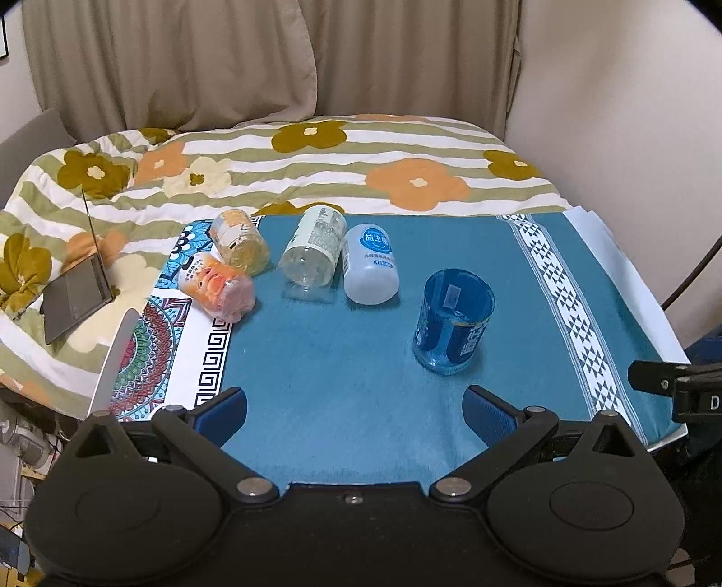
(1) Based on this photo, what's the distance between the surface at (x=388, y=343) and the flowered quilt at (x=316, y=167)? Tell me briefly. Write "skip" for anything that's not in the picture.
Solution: About 0.763 m apart.
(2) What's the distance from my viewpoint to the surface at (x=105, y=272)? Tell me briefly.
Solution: It's 0.687 m away.
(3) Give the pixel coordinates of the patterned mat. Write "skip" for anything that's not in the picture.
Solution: (x=158, y=343)
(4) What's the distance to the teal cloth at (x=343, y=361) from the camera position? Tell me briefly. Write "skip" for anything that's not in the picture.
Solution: The teal cloth at (x=343, y=361) sits about 0.335 m away.
